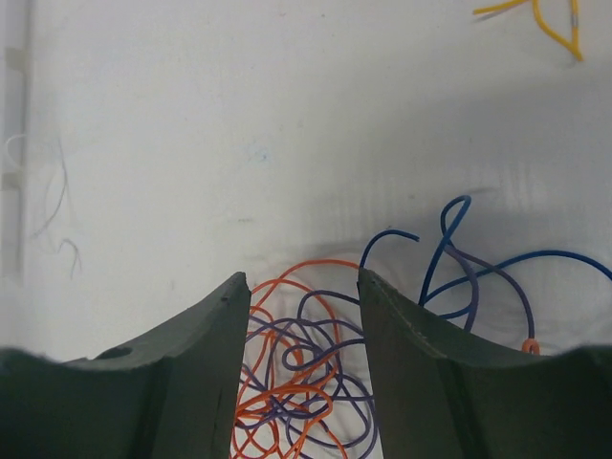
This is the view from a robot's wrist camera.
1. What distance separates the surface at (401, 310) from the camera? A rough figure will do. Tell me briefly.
It's 0.10 meters away.
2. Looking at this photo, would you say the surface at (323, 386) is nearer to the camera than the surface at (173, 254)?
Yes
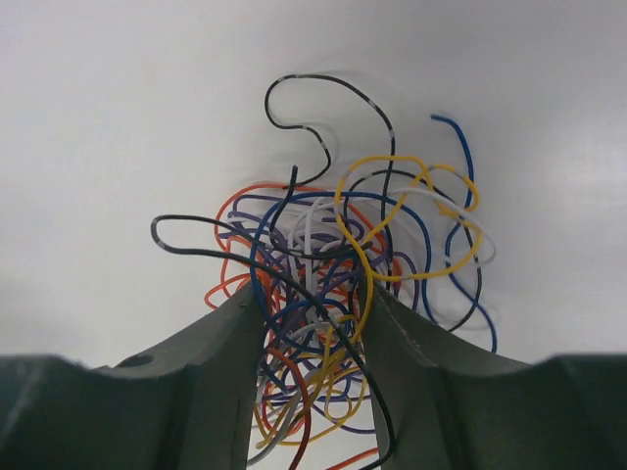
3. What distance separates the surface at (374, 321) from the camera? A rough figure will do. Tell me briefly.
It's 0.12 meters away.
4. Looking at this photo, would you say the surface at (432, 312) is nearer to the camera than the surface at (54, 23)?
Yes
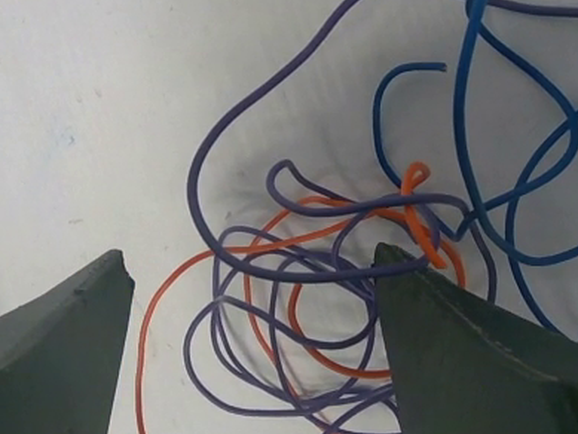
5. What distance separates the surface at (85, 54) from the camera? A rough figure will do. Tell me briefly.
It's 0.20 meters away.
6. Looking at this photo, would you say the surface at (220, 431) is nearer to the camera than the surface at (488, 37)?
No
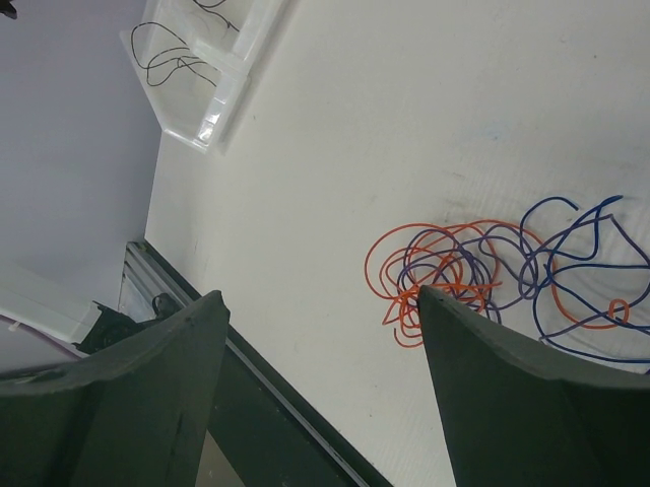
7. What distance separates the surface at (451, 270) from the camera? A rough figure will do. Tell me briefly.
It's 0.31 meters away.
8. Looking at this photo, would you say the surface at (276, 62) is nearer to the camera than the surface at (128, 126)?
Yes
